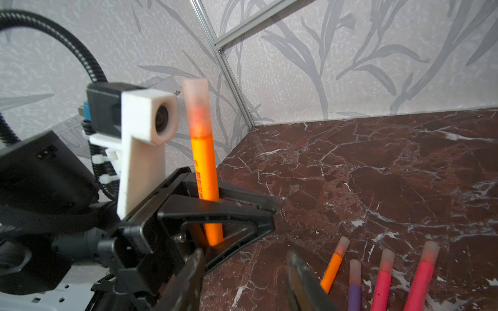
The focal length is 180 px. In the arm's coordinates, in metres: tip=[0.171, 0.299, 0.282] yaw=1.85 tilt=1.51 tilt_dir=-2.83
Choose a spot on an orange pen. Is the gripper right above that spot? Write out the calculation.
Orange pen: pixel (205, 172)
Where the gripper would land: below the picture
Error right in the picture ≈ -0.014 m
Error up in the picture ≈ 0.047 m
Picture right, in the arm's axes = (cos(yaw), sin(yaw)) = (cos(1.85), sin(1.85)) = (-0.276, 0.961)
Picture up, in the arm's axes = (-sin(yaw), cos(yaw)) = (-0.961, -0.276)
Move = error right × picture right + error up × picture up = -0.014 × (-0.276, 0.961) + 0.047 × (-0.961, -0.276) = (-0.041, -0.026) m
Goal = tip + move = (0.171, 0.299) + (-0.041, -0.026) = (0.130, 0.273) m
Distance to move = √((-0.041)² + (-0.026)²) = 0.049 m
Lined up (within 0.02 m)? 0.049 ≥ 0.02, so no
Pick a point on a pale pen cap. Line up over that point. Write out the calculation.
Pale pen cap: pixel (195, 104)
Where the gripper would land: below the picture
Error right in the picture ≈ 0.003 m
Error up in the picture ≈ 0.054 m
Picture right, in the arm's axes = (cos(yaw), sin(yaw)) = (cos(1.85), sin(1.85)) = (-0.276, 0.961)
Picture up, in the arm's axes = (-sin(yaw), cos(yaw)) = (-0.961, -0.276)
Move = error right × picture right + error up × picture up = 0.003 × (-0.276, 0.961) + 0.054 × (-0.961, -0.276) = (-0.053, -0.012) m
Goal = tip + move = (0.171, 0.299) + (-0.053, -0.012) = (0.118, 0.287) m
Distance to move = √((-0.053)² + (-0.012)²) = 0.054 m
Lined up to begin with (within 0.02 m)? 0.054 ≥ 0.02, so no
